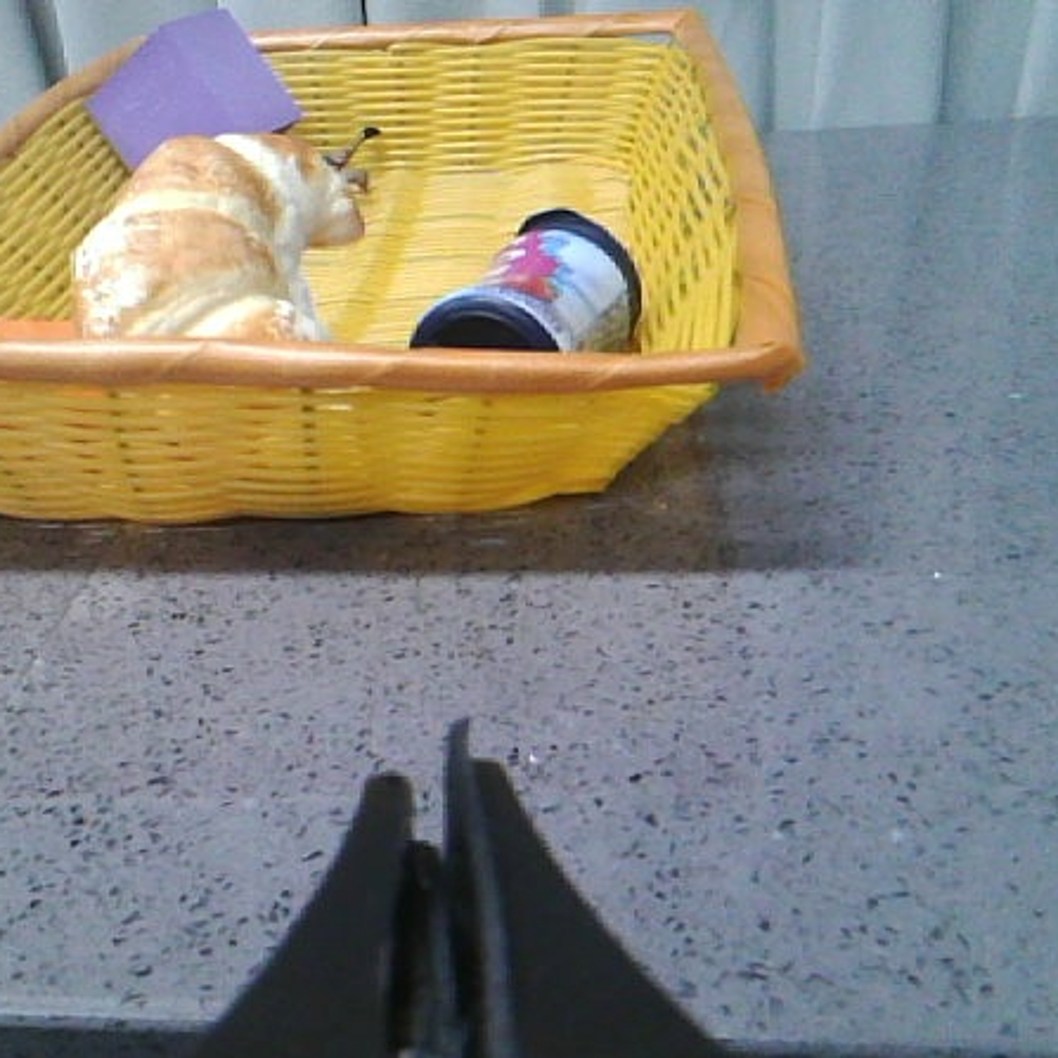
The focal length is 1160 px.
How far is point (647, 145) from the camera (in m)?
0.51
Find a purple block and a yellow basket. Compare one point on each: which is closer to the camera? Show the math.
Purple block: at (195, 81), depth ≈ 50.7 cm
Yellow basket: at (604, 117), depth ≈ 56.4 cm
Depths: 50.7 < 56.4
Closer to the camera: purple block
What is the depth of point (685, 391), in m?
0.26
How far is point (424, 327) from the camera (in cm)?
31.1
